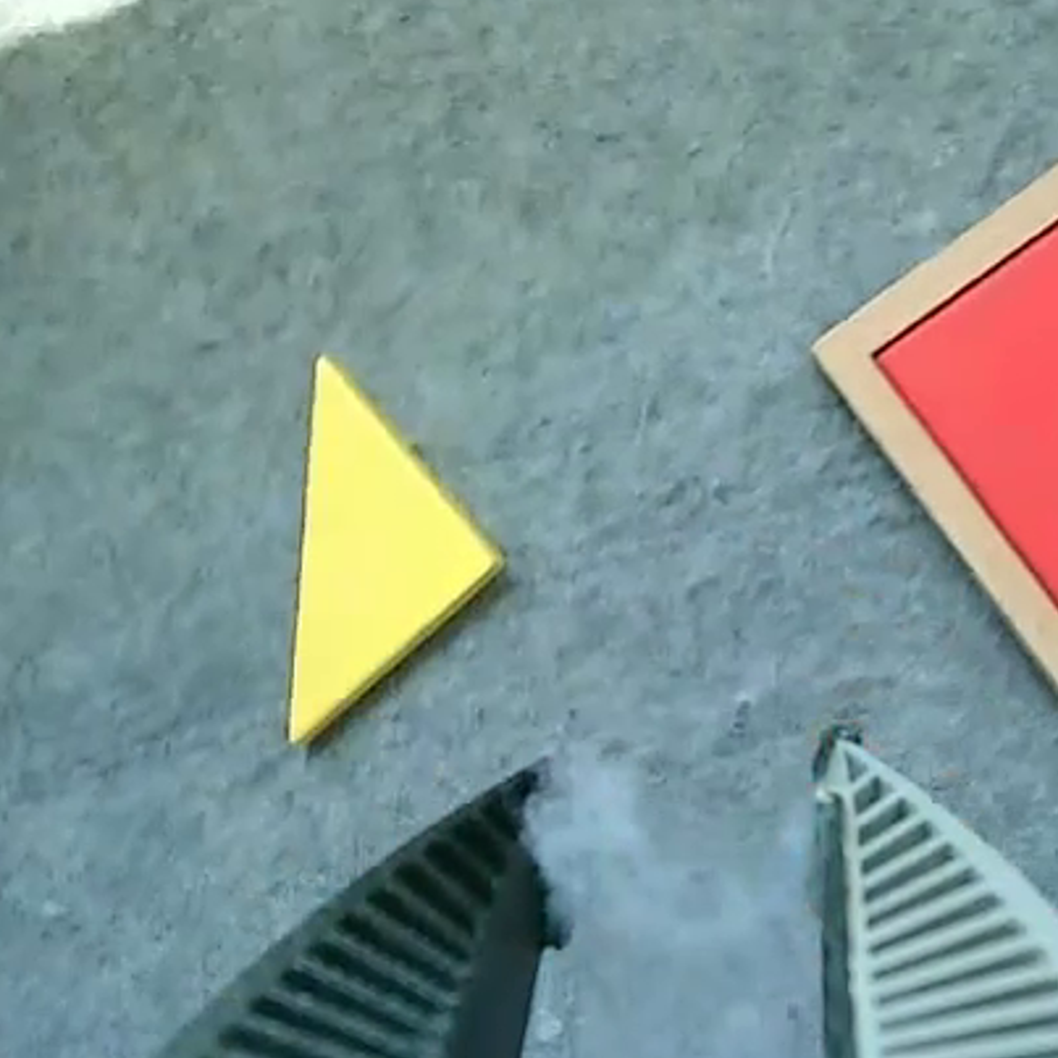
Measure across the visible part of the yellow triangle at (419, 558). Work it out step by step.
True size ≈ 4.9 cm
Edge pixels: (304, 550), (503, 565)
Size in pixels = √((503 - 304)² + (565 - 550)²) = 200 px
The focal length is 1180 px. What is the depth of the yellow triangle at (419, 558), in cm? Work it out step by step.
Depth = focal length · true size / size in pixels = 1180 · 4.9 / 200 = 28.9 cm
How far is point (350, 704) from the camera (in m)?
0.283
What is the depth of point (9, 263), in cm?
30.7
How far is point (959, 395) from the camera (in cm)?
25.1
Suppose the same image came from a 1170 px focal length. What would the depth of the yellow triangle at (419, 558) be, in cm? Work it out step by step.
Depth = focal length · true size / size in pixels = 1170 · 4.9 / 200 = 28.7 cm
